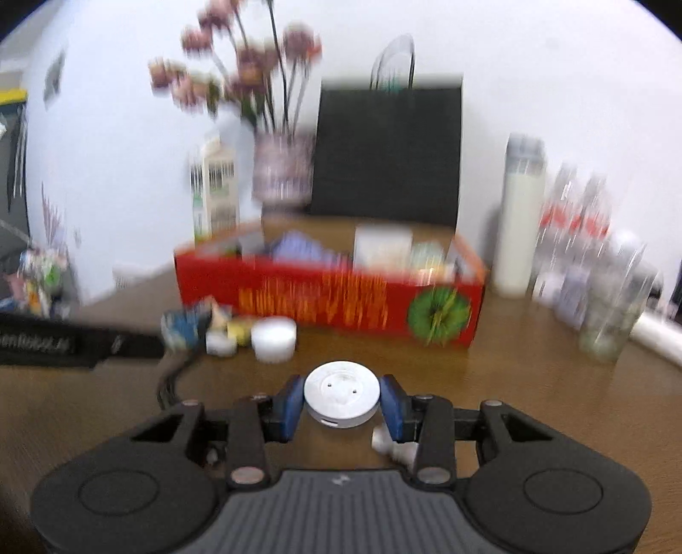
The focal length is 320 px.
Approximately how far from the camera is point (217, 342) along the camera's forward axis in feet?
0.851

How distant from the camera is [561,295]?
35.7 cm

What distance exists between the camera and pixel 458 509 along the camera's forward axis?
45 mm

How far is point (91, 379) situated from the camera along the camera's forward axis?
0.205 meters

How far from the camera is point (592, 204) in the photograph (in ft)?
1.337

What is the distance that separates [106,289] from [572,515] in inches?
58.99

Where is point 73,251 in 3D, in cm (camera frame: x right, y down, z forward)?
(-134.8, -26.5, 113.7)

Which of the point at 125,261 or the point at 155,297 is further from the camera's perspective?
the point at 125,261

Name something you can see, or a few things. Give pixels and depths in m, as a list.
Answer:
- white puck [341,398]: 0.119 m

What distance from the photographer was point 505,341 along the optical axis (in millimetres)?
291

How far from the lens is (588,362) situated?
0.821 feet

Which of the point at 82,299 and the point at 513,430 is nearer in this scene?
the point at 513,430

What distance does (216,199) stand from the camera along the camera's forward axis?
0.502 m

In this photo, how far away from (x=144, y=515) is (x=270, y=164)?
1.835ft

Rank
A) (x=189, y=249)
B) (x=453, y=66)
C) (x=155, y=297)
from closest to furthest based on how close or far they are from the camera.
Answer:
(x=189, y=249) < (x=155, y=297) < (x=453, y=66)

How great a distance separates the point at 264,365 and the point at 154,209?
2.759 feet

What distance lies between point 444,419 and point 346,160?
482 mm

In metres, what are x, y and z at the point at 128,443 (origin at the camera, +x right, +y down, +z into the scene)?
(-0.050, 0.033, 0.057)
